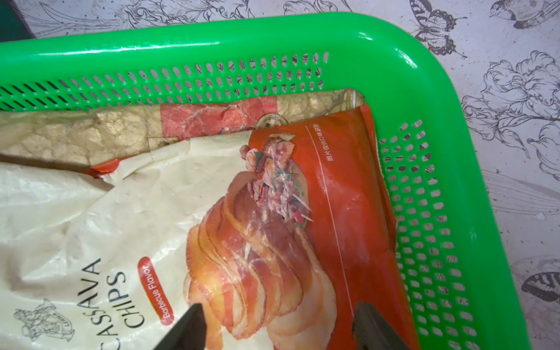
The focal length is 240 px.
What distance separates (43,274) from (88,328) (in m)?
0.040

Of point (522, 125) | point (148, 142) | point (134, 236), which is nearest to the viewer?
point (134, 236)

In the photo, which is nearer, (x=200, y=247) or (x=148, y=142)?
(x=200, y=247)

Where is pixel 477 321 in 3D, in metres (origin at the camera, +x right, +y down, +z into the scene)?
(0.107, 0.074, 0.130)

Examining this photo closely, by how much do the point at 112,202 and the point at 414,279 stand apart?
0.696 feet

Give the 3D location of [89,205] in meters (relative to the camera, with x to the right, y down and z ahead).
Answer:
(-0.124, 0.019, 0.160)

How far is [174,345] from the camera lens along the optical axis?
0.072 meters

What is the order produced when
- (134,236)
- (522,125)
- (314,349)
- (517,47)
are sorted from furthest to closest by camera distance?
(517,47)
(522,125)
(134,236)
(314,349)

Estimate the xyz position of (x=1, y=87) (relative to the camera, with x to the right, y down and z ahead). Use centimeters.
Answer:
(-17.7, -5.1, 15.7)

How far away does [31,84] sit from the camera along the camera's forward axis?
157mm

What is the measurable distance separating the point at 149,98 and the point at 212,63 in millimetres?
53

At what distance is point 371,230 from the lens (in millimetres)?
152

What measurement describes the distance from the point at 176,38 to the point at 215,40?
0.077 ft

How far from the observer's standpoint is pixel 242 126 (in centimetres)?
19.0

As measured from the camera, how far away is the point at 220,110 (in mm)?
187

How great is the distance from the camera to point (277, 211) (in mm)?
154

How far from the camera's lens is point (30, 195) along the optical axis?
15.0 centimetres

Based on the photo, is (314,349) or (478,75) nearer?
(314,349)

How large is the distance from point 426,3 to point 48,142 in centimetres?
37.8

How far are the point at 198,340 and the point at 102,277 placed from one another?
0.099 meters

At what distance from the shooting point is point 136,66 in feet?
0.510

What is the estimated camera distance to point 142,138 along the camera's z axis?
0.584ft
